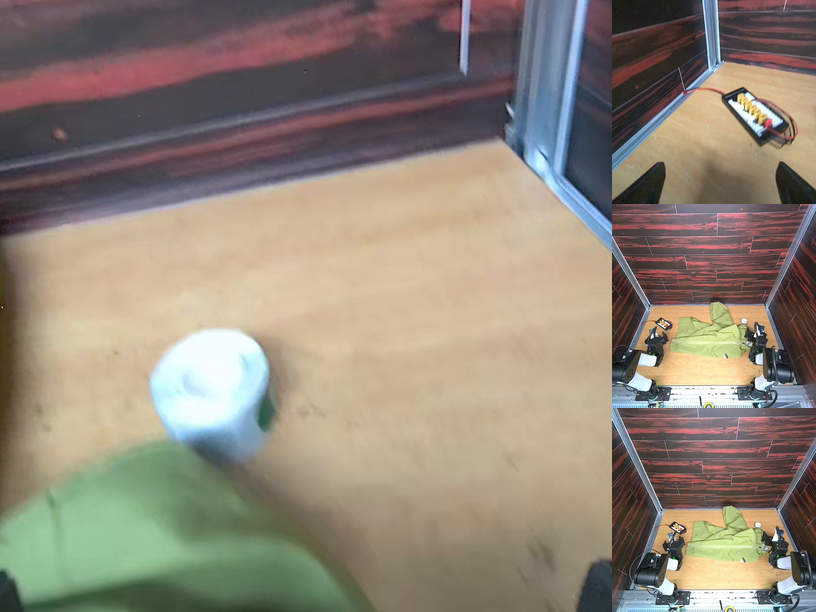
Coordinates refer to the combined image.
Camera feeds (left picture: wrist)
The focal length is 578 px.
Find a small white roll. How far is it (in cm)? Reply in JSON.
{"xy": [211, 388], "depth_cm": 25.7}
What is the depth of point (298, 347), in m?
0.308
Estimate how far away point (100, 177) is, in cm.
46.5
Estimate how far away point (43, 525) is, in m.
0.167
